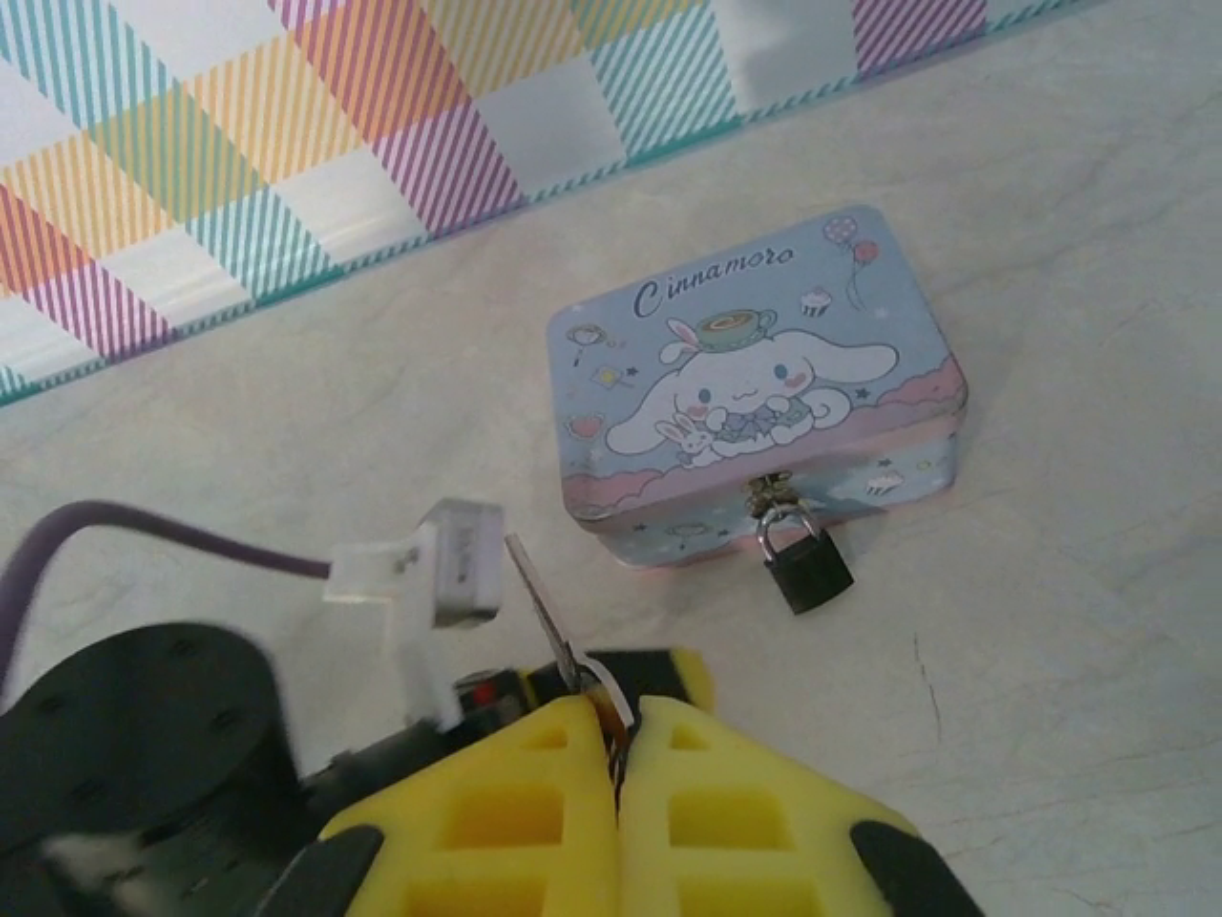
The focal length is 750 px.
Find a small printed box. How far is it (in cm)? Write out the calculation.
Position in the image: (791, 352)
Endpoints: (561, 460), (939, 334)
Size in pixels = √((939 - 561)² + (460 - 334)²) = 398 px
Actual size ≈ 17.2 cm
Distance from the camera = focal length · actual size / size in pixels = 750 · 17.2 / 398 = 32.4 cm
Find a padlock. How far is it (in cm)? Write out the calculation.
Position in the image: (812, 574)
Endpoints: (773, 506), (826, 601)
Size in pixels = √((826 - 773)² + (601 - 506)²) = 109 px
Actual size ≈ 5.1 cm
Distance from the camera = focal length · actual size / size in pixels = 750 · 5.1 / 109 = 35.1 cm
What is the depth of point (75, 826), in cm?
14.4
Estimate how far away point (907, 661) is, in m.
0.323
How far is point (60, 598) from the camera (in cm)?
53.9
